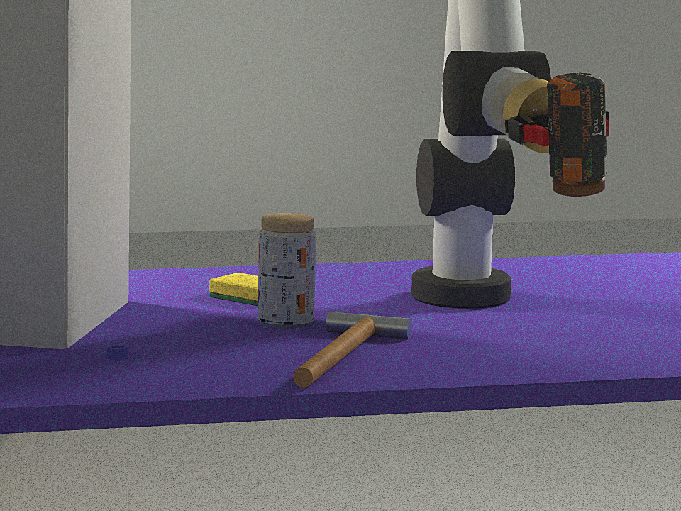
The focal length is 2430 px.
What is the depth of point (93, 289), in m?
3.16
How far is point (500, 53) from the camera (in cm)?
304.7
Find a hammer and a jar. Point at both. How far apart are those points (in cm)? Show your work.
Hammer: at (349, 341), depth ≈ 304.7 cm
Jar: at (286, 270), depth ≈ 318.1 cm
Offset in the image plane ≈ 11.9 cm
Depth offset = 318.1 - 304.7 = 13.4 cm
Distance = √(offset in the image plane² + depth offset²) = √(11.9² + 13.4²) = 17.9 cm
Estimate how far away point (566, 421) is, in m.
5.78
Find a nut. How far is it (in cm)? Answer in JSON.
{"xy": [117, 352], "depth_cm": 300.4}
